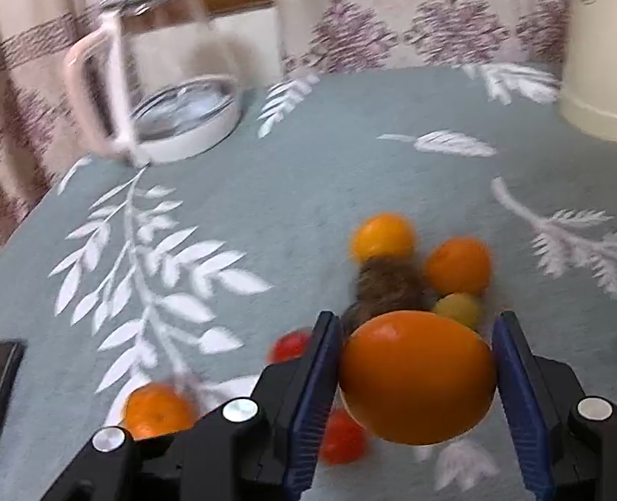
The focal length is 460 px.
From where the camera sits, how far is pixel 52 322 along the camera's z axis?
1.021ft

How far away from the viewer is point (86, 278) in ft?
1.128

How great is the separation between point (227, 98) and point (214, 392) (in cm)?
35.3

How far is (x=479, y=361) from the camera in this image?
3.93 inches

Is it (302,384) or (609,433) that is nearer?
(609,433)

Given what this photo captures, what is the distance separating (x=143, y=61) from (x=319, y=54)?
0.818 ft

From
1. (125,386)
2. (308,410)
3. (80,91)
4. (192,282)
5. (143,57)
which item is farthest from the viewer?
(143,57)

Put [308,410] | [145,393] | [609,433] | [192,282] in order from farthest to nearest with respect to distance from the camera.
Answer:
[192,282]
[145,393]
[308,410]
[609,433]

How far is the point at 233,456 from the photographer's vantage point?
2.78 inches

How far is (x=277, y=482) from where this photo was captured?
0.223ft

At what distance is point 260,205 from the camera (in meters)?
0.375

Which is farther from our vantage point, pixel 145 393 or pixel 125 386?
pixel 125 386

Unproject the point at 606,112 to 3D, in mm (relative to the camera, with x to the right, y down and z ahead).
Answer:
(281, -132, 352)

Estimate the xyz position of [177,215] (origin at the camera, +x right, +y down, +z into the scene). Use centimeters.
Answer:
(-11.6, -2.9, 38.9)

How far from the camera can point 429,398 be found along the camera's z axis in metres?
0.098

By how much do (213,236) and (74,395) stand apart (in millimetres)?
164

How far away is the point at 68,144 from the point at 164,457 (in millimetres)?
734

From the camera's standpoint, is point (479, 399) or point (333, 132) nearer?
point (479, 399)

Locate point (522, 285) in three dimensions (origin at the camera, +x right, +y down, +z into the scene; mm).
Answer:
(130, 24, 257)

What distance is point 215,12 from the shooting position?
0.609m

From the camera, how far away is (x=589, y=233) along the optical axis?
0.274 m

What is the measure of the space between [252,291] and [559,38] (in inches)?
22.98

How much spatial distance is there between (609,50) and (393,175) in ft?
0.780
